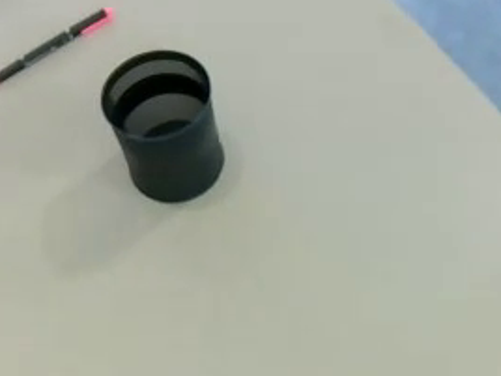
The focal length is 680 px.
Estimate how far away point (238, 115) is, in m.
0.587
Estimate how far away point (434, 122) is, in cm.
58.2
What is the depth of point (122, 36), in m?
0.624
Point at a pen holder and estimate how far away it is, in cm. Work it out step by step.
Pixel: (157, 98)
Endpoints: (147, 52), (177, 201)
Span in pixels = √((177 - 147)² + (201 - 52)²) = 152 px
True span ≈ 12.3 cm
Depth = focal length · true span / span in pixels = 680 · 12.3 / 152 = 55.0 cm
